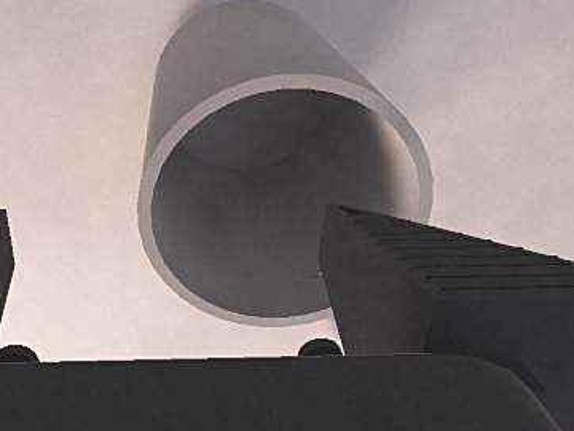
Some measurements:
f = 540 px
Give me the range from the camera to the mug at <265, 163>. In centimeters, please. Answer: 20.6 centimeters.
From this vantage point, how far off is the spot at pixel <85, 331> in centimeters? Answer: 24.0 centimeters.
Which one is farther, camera-wise: the spot at pixel <509, 147> or the spot at pixel <80, 69>? Answer: The spot at pixel <509, 147>.
Camera-to-spot at pixel <469, 125> range in centimeters? Answer: 21.8 centimeters.
Farther one, the spot at pixel <313, 144> or the spot at pixel <187, 203>? Answer: The spot at pixel <313, 144>.
What distance separates the spot at pixel <480, 179> from the camera in centimeters? Answer: 23.2 centimeters.
